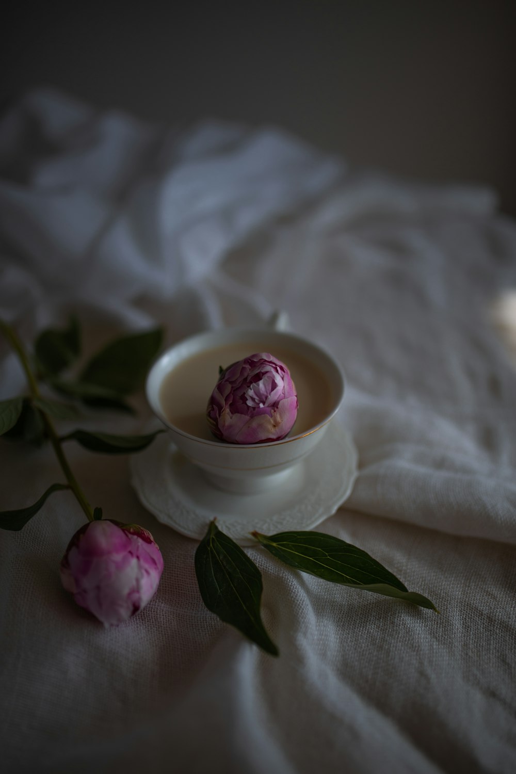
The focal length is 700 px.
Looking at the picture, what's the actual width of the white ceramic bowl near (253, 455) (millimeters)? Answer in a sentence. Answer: The width of the white ceramic bowl near (253, 455) is 98 mm.
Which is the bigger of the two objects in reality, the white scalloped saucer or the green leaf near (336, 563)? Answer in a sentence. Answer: Of the white scalloped saucer and the green leaf near (336, 563), the object with the longer maximum extent is the white scalloped saucer.
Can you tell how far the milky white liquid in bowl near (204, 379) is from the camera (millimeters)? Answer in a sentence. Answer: The distance between the lens and the milky white liquid in bowl near (204, 379) is 421 mm.
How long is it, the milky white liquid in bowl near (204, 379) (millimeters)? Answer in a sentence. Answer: The object referred to as the milky white liquid in bowl near (204, 379) is roughly 100 mm long.
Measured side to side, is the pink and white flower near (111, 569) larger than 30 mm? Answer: Yes
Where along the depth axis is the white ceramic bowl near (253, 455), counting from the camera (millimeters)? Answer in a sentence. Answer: The camera is separated from the white ceramic bowl near (253, 455) by 366 mm.
